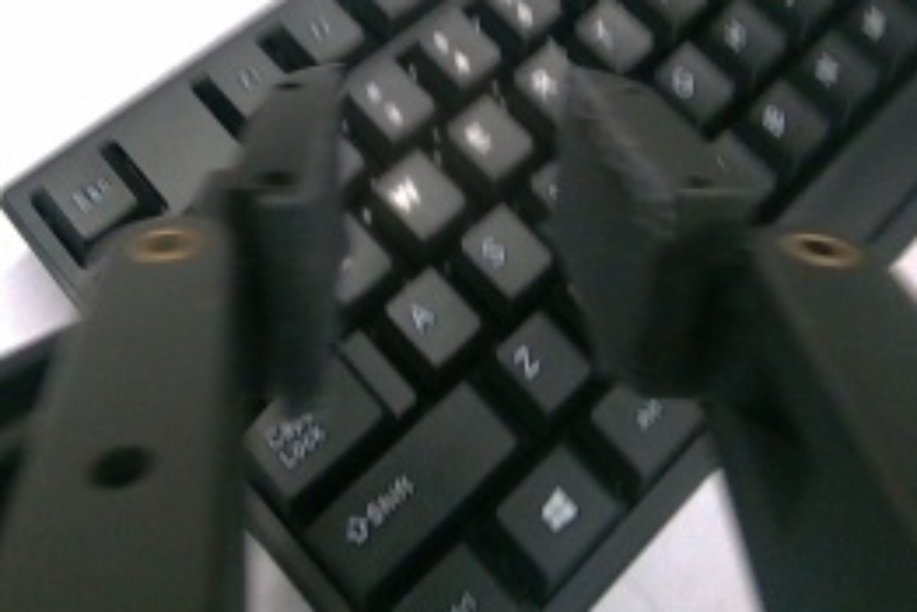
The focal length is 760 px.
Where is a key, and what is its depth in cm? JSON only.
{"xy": [411, 494], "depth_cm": 12.8}
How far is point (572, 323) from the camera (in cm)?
14.1
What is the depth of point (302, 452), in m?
0.129
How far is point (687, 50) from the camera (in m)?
0.162
